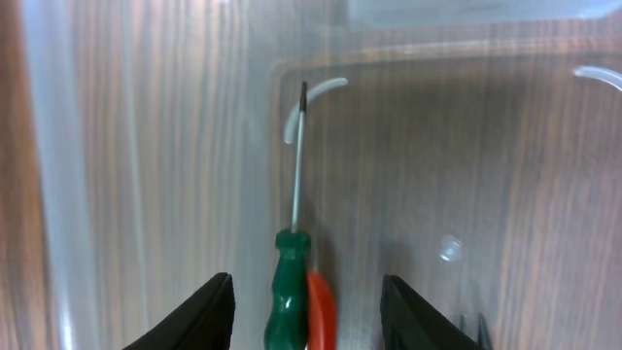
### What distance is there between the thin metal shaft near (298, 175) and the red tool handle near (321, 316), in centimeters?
6.2 centimeters

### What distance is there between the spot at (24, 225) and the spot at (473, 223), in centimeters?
23.3 centimeters

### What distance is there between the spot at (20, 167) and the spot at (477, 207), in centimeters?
23.2 centimeters

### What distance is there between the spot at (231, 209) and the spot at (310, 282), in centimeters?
5.1 centimeters

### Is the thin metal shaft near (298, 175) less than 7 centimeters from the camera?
No

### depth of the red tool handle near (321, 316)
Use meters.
0.134 meters

